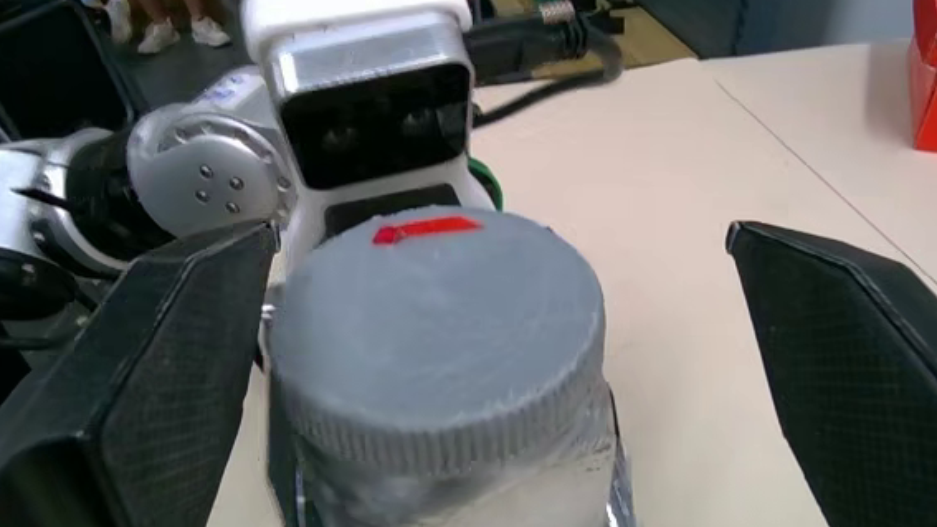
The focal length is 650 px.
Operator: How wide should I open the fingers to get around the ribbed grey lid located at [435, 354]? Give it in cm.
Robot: 4.5 centimeters
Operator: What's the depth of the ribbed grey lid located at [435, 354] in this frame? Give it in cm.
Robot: 8.1 centimeters
